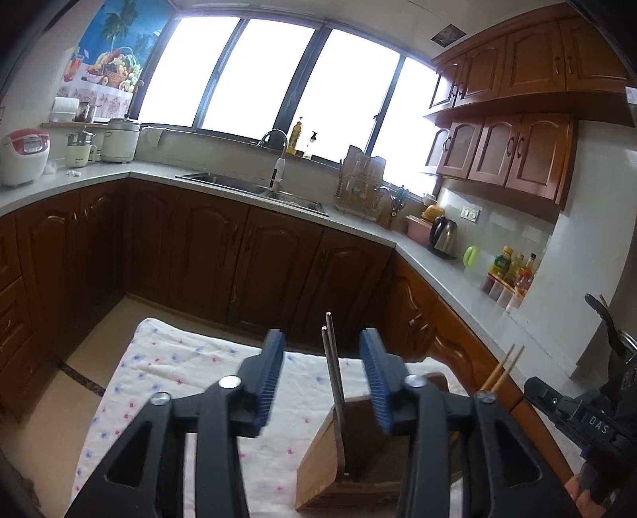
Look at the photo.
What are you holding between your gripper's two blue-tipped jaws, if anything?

You don't appear to be holding anything, as your jaws are open.

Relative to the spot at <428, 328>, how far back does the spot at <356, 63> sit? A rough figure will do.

60 cm

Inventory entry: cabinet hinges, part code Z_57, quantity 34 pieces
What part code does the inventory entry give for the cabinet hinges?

Z_57

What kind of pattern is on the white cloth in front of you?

Small pink and blue flowers

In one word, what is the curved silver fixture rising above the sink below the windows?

Faucet

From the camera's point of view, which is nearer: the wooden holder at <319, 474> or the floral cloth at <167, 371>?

the wooden holder

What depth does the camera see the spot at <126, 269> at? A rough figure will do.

104 cm

